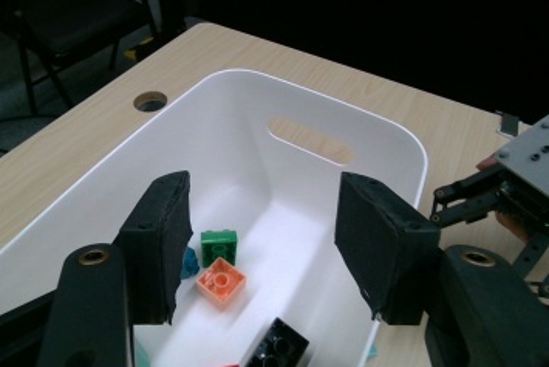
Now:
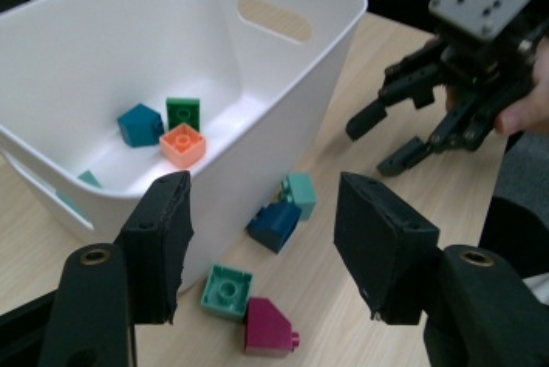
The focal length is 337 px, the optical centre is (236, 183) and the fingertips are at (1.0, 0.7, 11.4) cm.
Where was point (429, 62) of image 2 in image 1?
[485, 191]
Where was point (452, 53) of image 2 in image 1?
[510, 187]
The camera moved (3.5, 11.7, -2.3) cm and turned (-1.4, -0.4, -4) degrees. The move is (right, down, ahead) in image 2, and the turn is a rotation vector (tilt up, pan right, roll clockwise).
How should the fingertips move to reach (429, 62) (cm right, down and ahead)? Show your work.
Same point in image 1: (485, 191)
Lens distortion: small
Without the rotation = (485, 191) rotated by (1.4, 0.4, 4) degrees = (488, 200)
Disparity in y = 200 − 62 = 138 px
Pixels from centre = 200 − 183 = 17 px
Depth = (focal length × move down − pixels from centre × move ahead) ÷ disparity = (337 × 11.7 − 17 × (-2.3)) ÷ 138 = (3942.9 − (-39.1)) ÷ 138 = 3982 ÷ 138 = 28.9 cm
Right of the camera = (x − centre x) × depth ÷ focal length = (429 − 236) × 28.9 ÷ 337 = 16.6 cm
Down from the camera = (y − centre y) × depth ÷ focal length = (62 − 183) × 28.9 ÷ 337 = -10.4 cm
From the fingertips = (right, down, depth) − fingertips = (16.6, -10.4, 28.9) − (1.0, 0.7, 11.4) = (15.6, -11.1, 17.5) cm
Would closing now pinch that exact spot? no
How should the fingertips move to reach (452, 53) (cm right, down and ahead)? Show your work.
Same point in image 1: (510, 187)
Lens distortion: small
Without the rotation = (510, 187) rotated by (1.4, 0.4, 4) degrees = (513, 198)
Disparity in y = 198 − 53 = 145 px
Pixels from centre = 198 − 183 = 15 px
Depth = (focal length × move down − pixels from centre × move ahead) ÷ disparity = (337 × 11.7 − 15 × (-2.3)) ÷ 145 = (3942.9 − (-34.5)) ÷ 145 = 3977.4 ÷ 145 = 27.4 cm
Right of the camera ≈ 17.8 cm
Down from the camera ≈ -10.7 cm
From the fingertips = (right, down, depth) − fingertips = (17.8, -10.7, 27.4) − (1.0, 0.7, 11.4) = (16.8, -11.4, 16.0) cm
Would closing now pinch that exact spot? no
